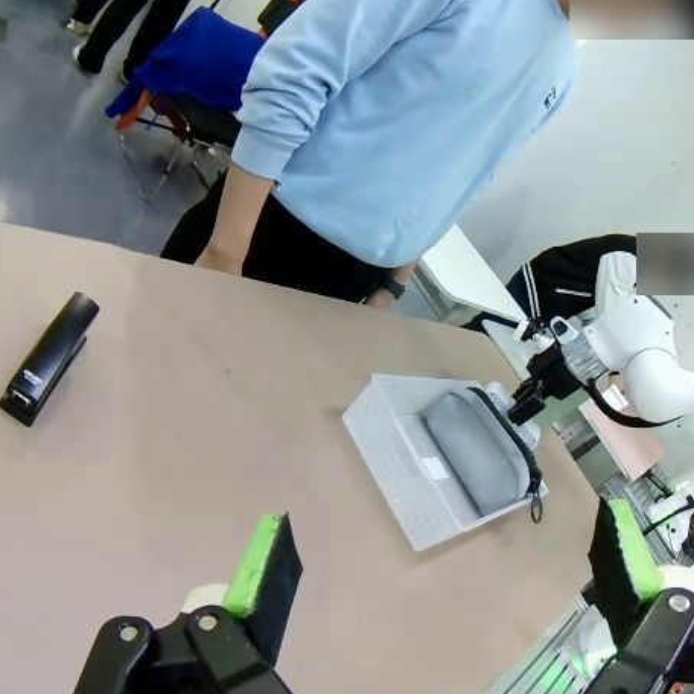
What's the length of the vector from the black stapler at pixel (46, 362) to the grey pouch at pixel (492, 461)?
57.9 centimetres or so.

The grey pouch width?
Best guess: 10.2 centimetres.

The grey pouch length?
I'd put the grey pouch at 18.3 centimetres.

